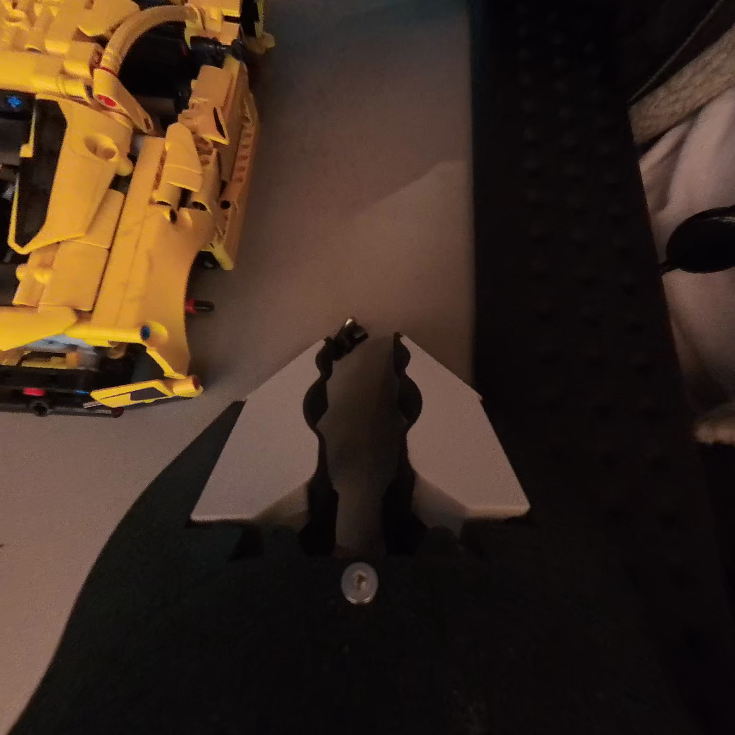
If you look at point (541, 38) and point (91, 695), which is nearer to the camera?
point (91, 695)

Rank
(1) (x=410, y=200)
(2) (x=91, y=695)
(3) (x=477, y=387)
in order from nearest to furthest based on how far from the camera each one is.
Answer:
(2) (x=91, y=695)
(3) (x=477, y=387)
(1) (x=410, y=200)

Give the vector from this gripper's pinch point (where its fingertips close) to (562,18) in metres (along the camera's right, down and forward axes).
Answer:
(0.132, -0.222, 0.056)

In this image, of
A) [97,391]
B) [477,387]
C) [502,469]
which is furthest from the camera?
[477,387]

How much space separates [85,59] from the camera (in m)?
0.105

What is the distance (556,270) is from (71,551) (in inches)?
9.95

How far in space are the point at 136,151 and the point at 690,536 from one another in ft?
0.911

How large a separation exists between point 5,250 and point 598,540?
0.661 feet

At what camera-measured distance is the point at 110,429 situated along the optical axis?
139mm

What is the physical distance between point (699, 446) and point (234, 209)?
252 millimetres

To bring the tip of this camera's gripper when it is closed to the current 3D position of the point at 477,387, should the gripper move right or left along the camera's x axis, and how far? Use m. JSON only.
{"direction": "right", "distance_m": 0.055}

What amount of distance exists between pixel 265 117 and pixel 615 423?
0.846ft

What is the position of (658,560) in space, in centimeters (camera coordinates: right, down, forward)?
(11.8, 7.8, 12.5)

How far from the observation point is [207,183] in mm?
131

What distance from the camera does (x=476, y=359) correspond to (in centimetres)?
16.1

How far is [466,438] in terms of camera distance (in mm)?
82

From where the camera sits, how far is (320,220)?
17.7cm

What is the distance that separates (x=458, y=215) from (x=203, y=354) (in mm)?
163

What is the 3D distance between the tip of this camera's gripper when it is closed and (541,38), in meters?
0.236

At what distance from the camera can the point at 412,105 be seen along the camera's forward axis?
0.205 meters

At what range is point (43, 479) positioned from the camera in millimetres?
132

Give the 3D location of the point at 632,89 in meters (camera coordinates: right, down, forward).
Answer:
(0.175, -0.183, 0.204)

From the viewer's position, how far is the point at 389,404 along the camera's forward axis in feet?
0.501

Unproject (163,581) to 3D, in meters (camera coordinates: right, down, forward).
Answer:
(-0.035, 0.037, 0.053)

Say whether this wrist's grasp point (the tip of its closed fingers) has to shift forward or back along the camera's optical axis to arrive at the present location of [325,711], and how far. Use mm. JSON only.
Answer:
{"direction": "back", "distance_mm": 115}

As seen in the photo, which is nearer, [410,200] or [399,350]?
[399,350]

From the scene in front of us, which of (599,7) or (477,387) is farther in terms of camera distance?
(599,7)
